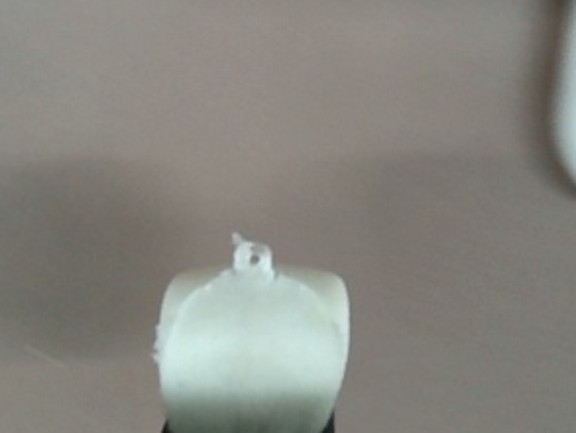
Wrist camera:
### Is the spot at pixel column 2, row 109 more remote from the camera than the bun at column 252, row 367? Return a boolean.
True

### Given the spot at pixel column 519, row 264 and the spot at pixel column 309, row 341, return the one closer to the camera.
Of the spot at pixel column 519, row 264 and the spot at pixel column 309, row 341, the one in front from the camera's view is the spot at pixel column 309, row 341.

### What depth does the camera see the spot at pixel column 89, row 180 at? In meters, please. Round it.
The spot at pixel column 89, row 180 sits 0.22 meters from the camera.

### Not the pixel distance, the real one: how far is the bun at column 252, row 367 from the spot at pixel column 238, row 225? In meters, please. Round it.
The real-world distance between the bun at column 252, row 367 and the spot at pixel column 238, row 225 is approximately 0.10 meters.

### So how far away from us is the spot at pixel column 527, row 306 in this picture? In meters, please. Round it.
The distance from the camera to the spot at pixel column 527, row 306 comes out to 0.25 meters.

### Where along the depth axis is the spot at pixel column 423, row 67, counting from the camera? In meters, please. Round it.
The camera depth at the spot at pixel column 423, row 67 is 0.21 meters.

